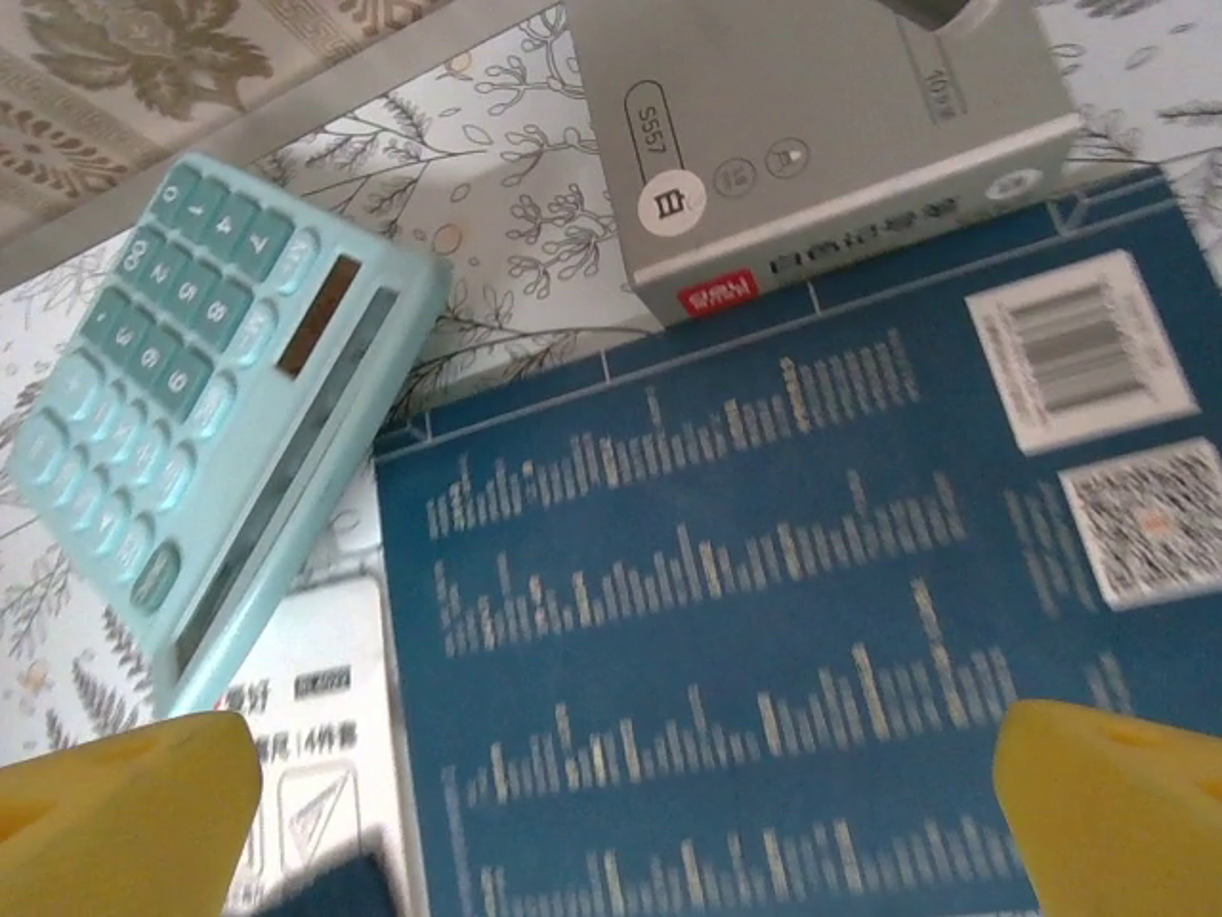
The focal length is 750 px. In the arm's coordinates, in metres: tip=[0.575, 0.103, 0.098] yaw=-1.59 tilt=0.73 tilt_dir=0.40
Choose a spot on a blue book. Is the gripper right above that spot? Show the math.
Blue book: pixel (764, 631)
Going straight down, the gripper lands at: (731, 694)
Offset right in the image ~ 0.008 m
Offset up in the image ~ 0.012 m
Image right, in the arm's axes = (cos(yaw), sin(yaw)) = (cos(-1.59), sin(-1.59)) = (-0.019, -1.000)
Image up, in the arm's axes = (-sin(yaw), cos(yaw)) = (1.000, -0.019)
Move = offset right * image right + offset up * image up = 0.008 * (-0.019, -1.000) + 0.012 * (1.000, -0.019) = (0.012, -0.008) m
Goal = tip + move = (0.575, 0.103) + (0.012, -0.008) = (0.587, 0.095) m
Distance to move = sqrt(0.012**2 + (-0.008)**2) = 0.014 m
Lined up (within 0.02 m)? 0.014 < 0.02, so yes
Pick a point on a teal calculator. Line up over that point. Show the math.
Teal calculator: pixel (210, 383)
Going straight down, the gripper lands at: (731, 694)
Offset right in the image ~ -0.128 m
Offset up in the image ~ 0.078 m
Image right, in the arm's axes = (cos(yaw), sin(yaw)) = (cos(-1.59), sin(-1.59)) = (-0.019, -1.000)
Image up, in the arm's axes = (-sin(yaw), cos(yaw)) = (1.000, -0.019)
Move = offset right * image right + offset up * image up = -0.128 * (-0.019, -1.000) + 0.078 * (1.000, -0.019) = (0.080, 0.127) m
Goal = tip + move = (0.575, 0.103) + (0.080, 0.127) = (0.655, 0.230) m
Distance to move = sqrt(0.080**2 + 0.127**2) = 0.150 m
Already lined up (within 0.02 m)? 0.150 >= 0.02, so no
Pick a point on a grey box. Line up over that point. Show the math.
Grey box: pixel (821, 134)
Going straight down, the gripper lands at: (731, 694)
Offset right in the image ~ 0.029 m
Offset up in the image ~ 0.106 m
Image right, in the arm's axes = (cos(yaw), sin(yaw)) = (cos(-1.59), sin(-1.59)) = (-0.019, -1.000)
Image up, in the arm's axes = (-sin(yaw), cos(yaw)) = (1.000, -0.019)
Move = offset right * image right + offset up * image up = 0.029 * (-0.019, -1.000) + 0.106 * (1.000, -0.019) = (0.105, -0.031) m
Goal = tip + move = (0.575, 0.103) + (0.105, -0.031) = (0.680, 0.072) m
Distance to move = sqrt(0.105**2 + (-0.031)**2) = 0.109 m
Already lined up (within 0.02 m)? 0.109 >= 0.02, so no
